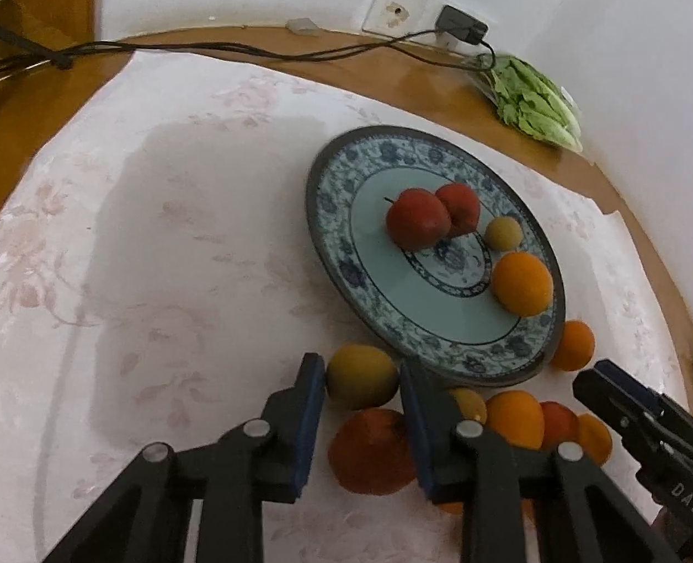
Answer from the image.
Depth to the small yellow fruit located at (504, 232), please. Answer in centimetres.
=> 19.4
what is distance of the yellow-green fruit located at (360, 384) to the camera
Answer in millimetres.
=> 109
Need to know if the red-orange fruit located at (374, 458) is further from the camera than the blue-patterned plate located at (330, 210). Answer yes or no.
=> no
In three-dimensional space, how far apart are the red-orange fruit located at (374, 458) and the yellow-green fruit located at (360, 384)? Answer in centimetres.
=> 2.5
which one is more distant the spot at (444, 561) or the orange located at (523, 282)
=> orange located at (523, 282)
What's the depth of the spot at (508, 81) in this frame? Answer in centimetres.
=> 36.7
